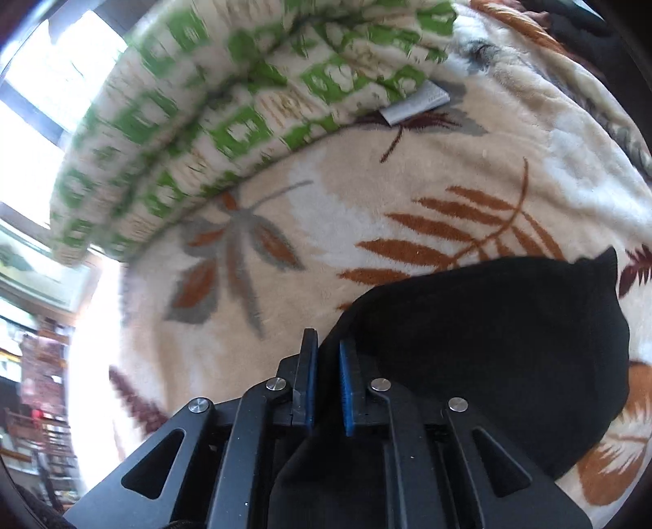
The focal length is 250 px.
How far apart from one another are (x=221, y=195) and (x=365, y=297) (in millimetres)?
169

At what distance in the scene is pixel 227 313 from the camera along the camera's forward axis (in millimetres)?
173

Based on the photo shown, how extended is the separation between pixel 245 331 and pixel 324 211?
99mm

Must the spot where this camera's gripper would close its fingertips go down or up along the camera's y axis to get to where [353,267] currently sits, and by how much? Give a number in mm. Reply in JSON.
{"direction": "up", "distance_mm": 38}

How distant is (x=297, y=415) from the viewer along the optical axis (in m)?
0.068

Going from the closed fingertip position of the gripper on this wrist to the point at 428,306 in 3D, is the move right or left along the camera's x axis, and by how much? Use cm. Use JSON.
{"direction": "right", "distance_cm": 5.2}

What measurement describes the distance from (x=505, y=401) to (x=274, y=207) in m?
0.199

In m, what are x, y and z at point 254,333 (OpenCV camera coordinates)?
(-0.046, 0.041, 0.159)

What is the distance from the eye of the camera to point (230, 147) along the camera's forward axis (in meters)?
0.175

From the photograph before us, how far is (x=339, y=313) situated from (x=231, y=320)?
0.081 metres

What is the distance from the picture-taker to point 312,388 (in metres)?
0.079

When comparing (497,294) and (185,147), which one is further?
(185,147)

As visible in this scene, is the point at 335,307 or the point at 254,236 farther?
the point at 254,236

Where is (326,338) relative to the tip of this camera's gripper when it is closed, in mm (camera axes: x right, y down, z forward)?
(0, -1, 0)

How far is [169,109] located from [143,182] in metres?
0.089

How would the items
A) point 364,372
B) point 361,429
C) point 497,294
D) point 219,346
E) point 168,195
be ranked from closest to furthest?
1. point 361,429
2. point 364,372
3. point 497,294
4. point 219,346
5. point 168,195

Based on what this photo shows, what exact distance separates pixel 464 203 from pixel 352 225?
7.3 cm

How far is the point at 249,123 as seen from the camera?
0.166m

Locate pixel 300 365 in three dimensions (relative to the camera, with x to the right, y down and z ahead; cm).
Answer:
(-0.9, 3.6, 9.1)

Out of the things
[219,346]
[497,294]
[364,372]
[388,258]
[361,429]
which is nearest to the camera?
[361,429]

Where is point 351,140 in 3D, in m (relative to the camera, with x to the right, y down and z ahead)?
(0.022, -0.105, 0.180)

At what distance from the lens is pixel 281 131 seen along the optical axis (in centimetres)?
17.3

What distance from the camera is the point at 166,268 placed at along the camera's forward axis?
0.215 metres

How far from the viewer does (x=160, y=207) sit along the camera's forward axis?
19.7cm

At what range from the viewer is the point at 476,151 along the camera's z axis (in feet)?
0.443

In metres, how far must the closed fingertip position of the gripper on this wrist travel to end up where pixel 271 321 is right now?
0.045

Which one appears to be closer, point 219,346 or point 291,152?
point 219,346
